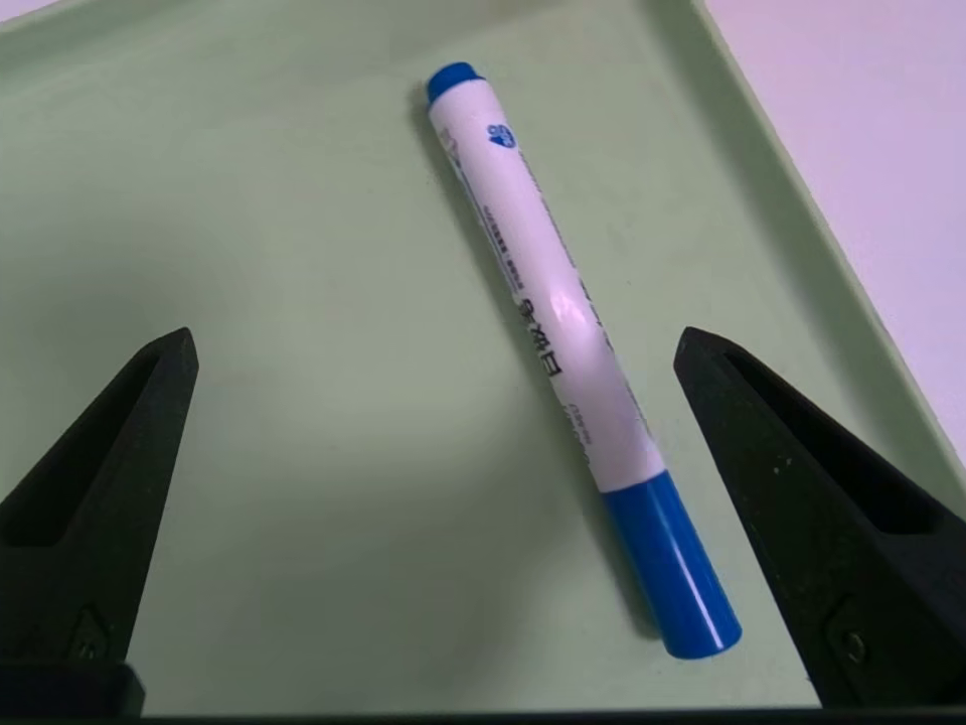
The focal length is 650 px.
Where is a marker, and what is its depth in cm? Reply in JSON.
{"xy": [550, 293], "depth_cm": 14.7}
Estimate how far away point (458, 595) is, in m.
0.151
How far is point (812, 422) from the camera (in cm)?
9.2
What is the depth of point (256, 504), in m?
0.154
